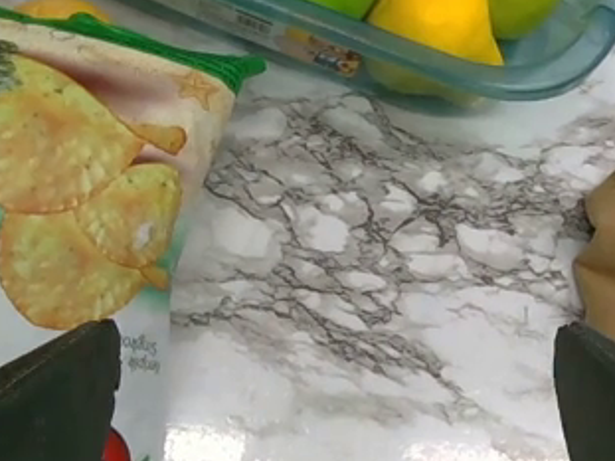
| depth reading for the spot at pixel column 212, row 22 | 42 cm. |
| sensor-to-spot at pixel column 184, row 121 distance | 33 cm. |
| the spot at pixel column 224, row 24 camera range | 41 cm. |
